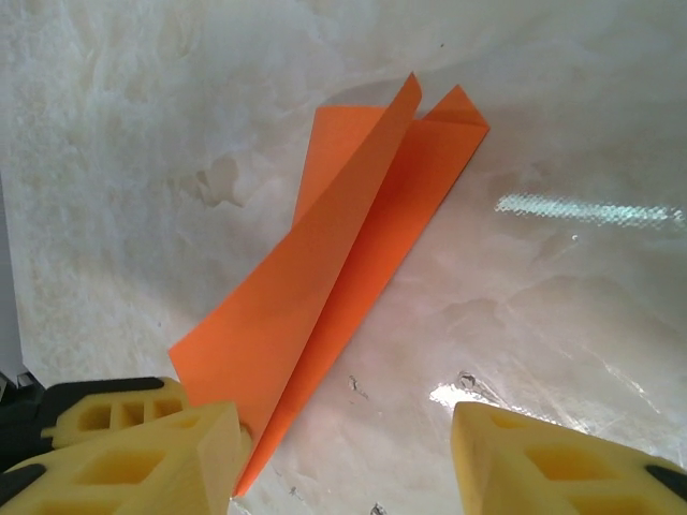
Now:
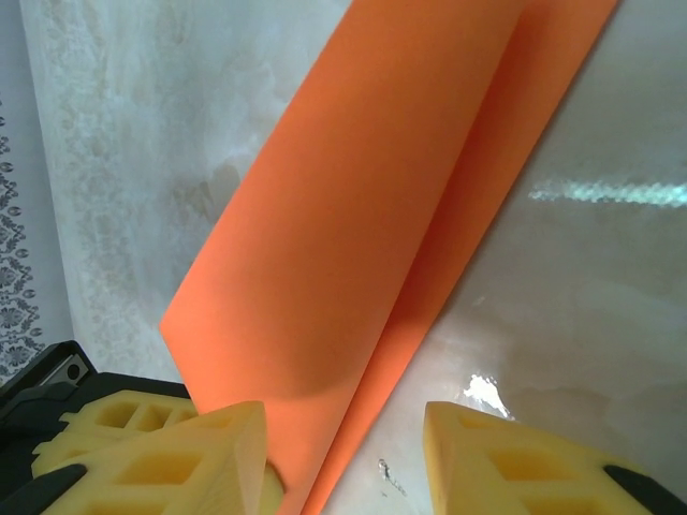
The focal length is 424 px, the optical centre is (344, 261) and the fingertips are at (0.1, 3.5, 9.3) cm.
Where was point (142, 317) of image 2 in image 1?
[117, 294]
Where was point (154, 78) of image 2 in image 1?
[152, 80]
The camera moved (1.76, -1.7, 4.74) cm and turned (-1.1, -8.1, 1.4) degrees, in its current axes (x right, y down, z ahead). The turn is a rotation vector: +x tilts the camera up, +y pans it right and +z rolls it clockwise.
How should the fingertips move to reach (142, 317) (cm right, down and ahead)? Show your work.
Same point in image 1: (117, 294)
Lens distortion: small
Corrected for the turn = (117, 294) rotated by (1.1, 8.1, -1.4) degrees = (190, 289)
Disparity in x = 190 - 142 = 48 px
Pixels from centre = 190 - 344 = -154 px
Depth = (focal length * move right - pixels from centre * move ahead) / disparity = (424 * 1.76 - (-154) * 4.74) / 48 = (746.24 - (-729.96)) / 48 = 1476.2 / 48 = 30.8 cm
Right of the camera = (x - centre x) * depth / focal length = (142 - 344) * 30.8 / 424 = -14.7 cm
Down from the camera = (y - centre y) * depth / focal length = (317 - 261) * 30.8 / 424 = 4.1 cm
Offset = (right, down, depth) - fingertips = (-14.7, 4.1, 30.8) - (0.1, 3.5, 9.3) = (-14.8, 0.6, 21.5) cm
If I closed now, would that point be between the fingertips? no
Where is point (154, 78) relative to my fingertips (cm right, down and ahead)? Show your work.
Same point in image 1: (152, 80)
Lens distortion: small
Corrected for the turn = (152, 80) rotated by (1.1, 8.1, -1.4) degrees = (215, 84)
Disparity in x = 215 - 154 = 61 px
Pixels from centre = 215 - 344 = -129 px
Depth = (focal length * move right - pixels from centre * move ahead) / disparity = (424 * 1.76 - (-129) * 4.74) / 61 = (746.24 - (-611.46)) / 61 = 1357.7 / 61 = 22.3 cm
Right of the camera ~ -10.1 cm
Down from the camera ~ -9.8 cm
Offset = (right, down, depth) - fingertips = (-10.1, -9.8, 22.3) - (0.1, 3.5, 9.3) = (-10.2, -13.3, 13.0) cm
If I closed now, would that point be between the fingertips? no
